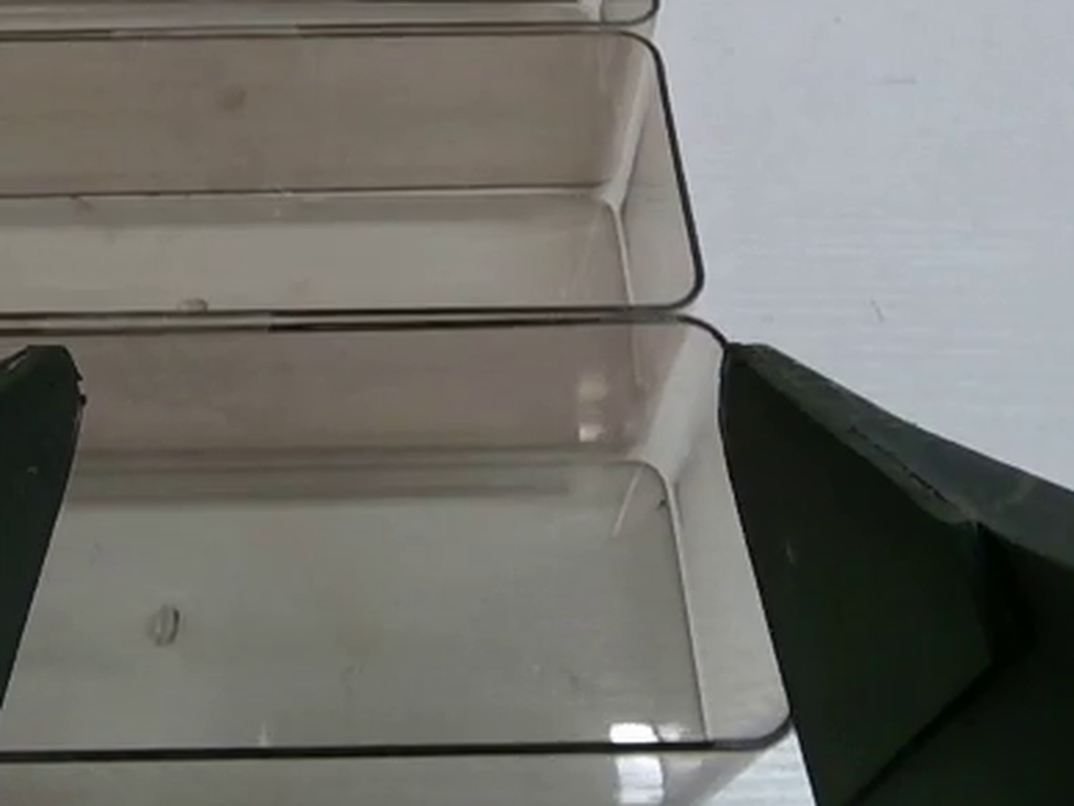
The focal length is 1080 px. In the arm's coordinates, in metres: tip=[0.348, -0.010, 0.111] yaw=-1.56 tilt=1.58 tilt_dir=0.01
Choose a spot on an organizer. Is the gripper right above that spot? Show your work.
Organizer: pixel (374, 567)
Where the gripper would land: (412, 632)
Error right in the image: about -0.009 m
Error up in the image: about 0.015 m
Image right, in the arm's axes = (cos(yaw), sin(yaw)) = (cos(-1.56), sin(-1.56)) = (0.011, -1.000)
Image up, in the arm's axes = (-sin(yaw), cos(yaw)) = (1.000, 0.011)
Move = error right * image right + error up * image up = -0.009 * (0.011, -1.000) + 0.015 * (1.000, 0.011) = (0.015, 0.009) m
New position = tip + move = (0.348, -0.010) + (0.015, 0.009) = (0.363, -0.001) m
Distance to move = sqrt(0.015^2 + 0.009^2) = 0.017 m
Lined up (within 0.02 m)? 0.017 < 0.02, so yes
